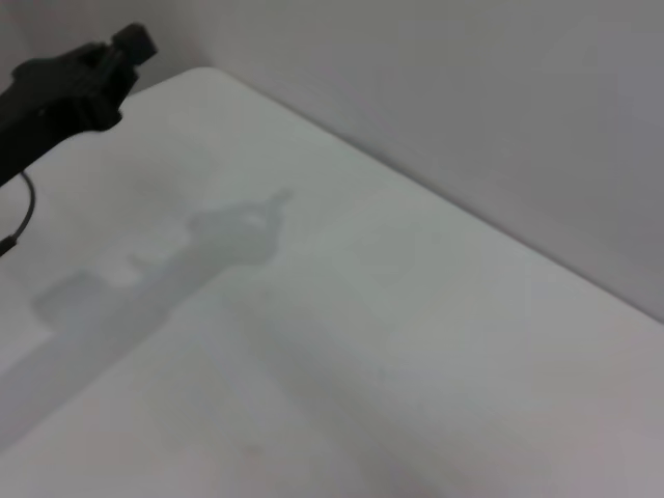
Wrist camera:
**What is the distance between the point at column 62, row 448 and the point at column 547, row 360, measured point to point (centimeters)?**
About 30.4 centimetres.

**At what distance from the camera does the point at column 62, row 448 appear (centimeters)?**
About 38.3 centimetres.

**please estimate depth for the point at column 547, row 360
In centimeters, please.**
About 40.1 centimetres.

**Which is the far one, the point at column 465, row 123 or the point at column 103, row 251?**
The point at column 103, row 251.

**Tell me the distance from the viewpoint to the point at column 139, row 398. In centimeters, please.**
About 40.4 centimetres.

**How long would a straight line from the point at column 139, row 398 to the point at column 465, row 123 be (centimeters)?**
About 28.0 centimetres.

